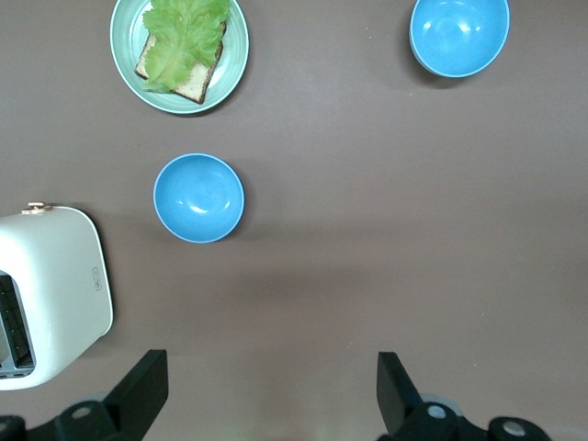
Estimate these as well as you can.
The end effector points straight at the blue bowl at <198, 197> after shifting 15 cm to the left and 7 cm up.
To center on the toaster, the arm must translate left.
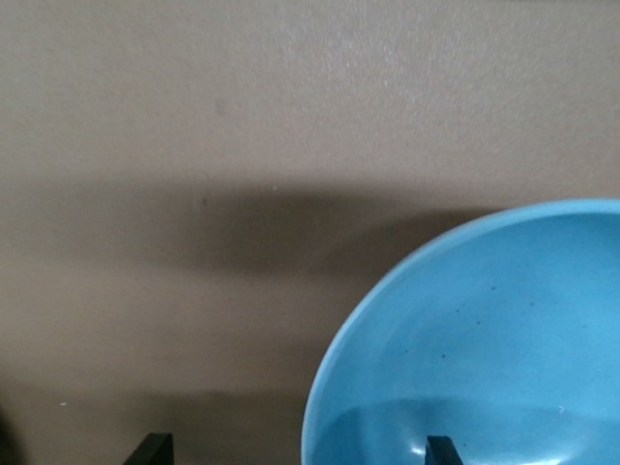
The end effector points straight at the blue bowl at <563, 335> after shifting 9 cm to the right and 4 cm up.
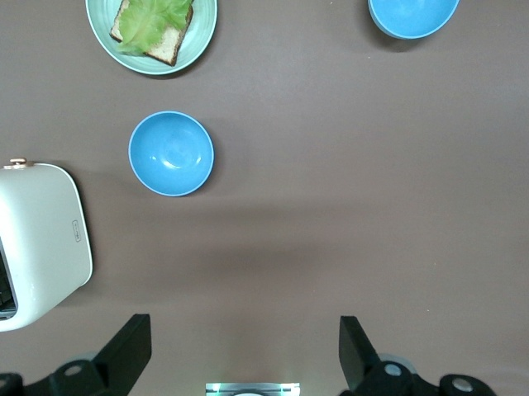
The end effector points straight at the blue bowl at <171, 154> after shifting 15 cm to the left and 11 cm up.
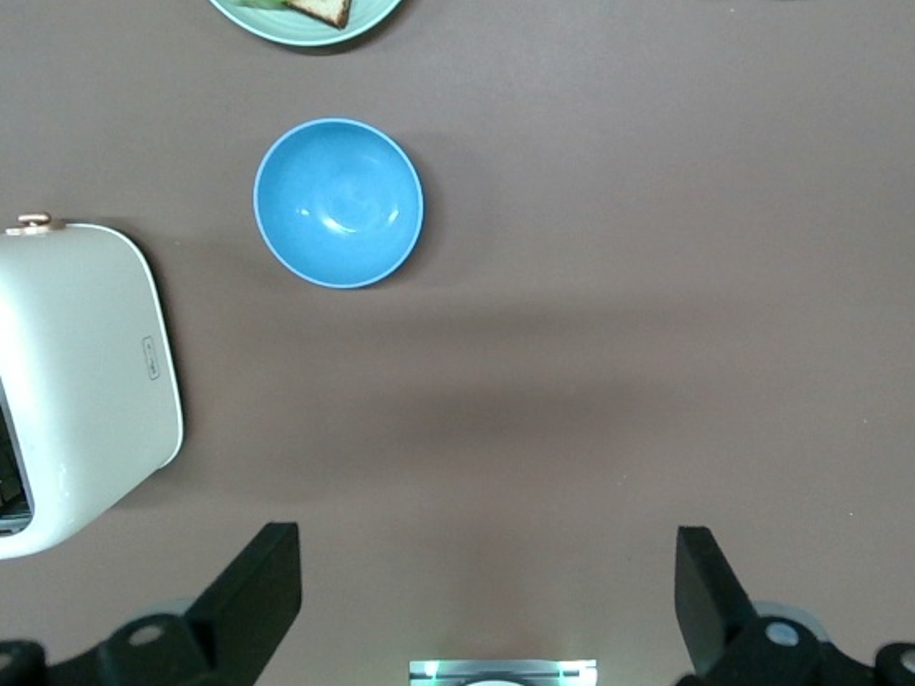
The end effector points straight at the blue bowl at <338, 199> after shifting 16 cm to the left and 11 cm up.
